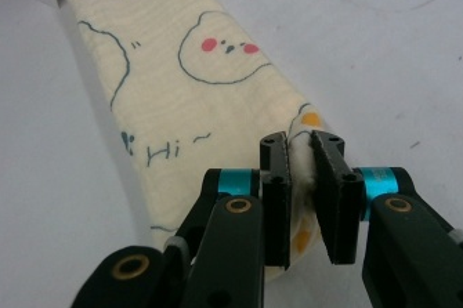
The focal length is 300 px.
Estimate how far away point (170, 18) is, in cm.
16.9
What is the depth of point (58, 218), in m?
0.140
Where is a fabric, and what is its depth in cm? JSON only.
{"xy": [202, 97], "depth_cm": 13.3}
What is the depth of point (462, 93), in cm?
13.0
